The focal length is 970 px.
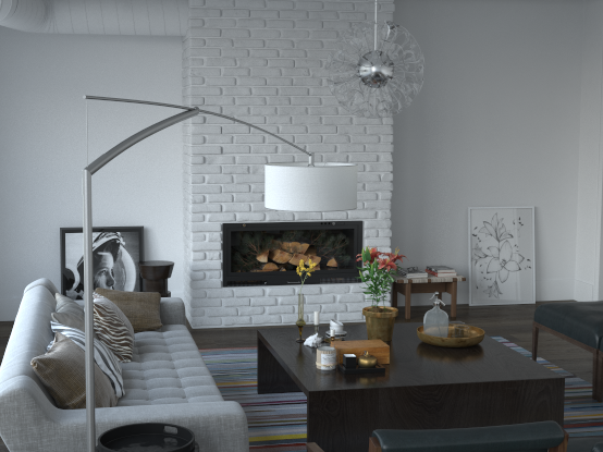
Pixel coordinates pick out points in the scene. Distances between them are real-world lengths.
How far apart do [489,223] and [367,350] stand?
13.2ft

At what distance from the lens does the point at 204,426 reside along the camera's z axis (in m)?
3.73

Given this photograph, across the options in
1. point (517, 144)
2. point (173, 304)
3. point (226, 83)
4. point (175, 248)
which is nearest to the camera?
point (173, 304)

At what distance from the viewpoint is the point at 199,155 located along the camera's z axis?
24.8 ft

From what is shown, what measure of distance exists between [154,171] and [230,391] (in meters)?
2.74

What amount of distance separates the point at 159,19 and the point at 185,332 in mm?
2869

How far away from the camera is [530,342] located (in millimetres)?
7335

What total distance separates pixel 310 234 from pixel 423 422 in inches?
130

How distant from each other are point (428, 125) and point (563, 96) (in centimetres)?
132

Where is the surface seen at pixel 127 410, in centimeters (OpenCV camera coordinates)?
(-68, 72, 379)

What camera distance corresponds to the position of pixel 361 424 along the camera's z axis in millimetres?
4623

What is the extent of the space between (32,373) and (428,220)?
533 cm

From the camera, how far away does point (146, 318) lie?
19.0ft

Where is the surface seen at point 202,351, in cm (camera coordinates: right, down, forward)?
(-71, 90, 693)

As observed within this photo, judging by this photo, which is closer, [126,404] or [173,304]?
[126,404]

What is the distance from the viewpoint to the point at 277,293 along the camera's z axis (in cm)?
781

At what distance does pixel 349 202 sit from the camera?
438cm

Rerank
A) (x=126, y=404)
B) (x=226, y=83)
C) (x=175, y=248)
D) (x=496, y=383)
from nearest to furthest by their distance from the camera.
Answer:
(x=126, y=404), (x=496, y=383), (x=226, y=83), (x=175, y=248)

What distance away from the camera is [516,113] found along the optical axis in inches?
344

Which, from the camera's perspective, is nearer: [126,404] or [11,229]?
[126,404]

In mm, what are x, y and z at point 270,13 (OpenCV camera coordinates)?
(-244, -1667, 7552)

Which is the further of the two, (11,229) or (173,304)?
(11,229)

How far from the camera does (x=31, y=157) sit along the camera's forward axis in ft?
25.7
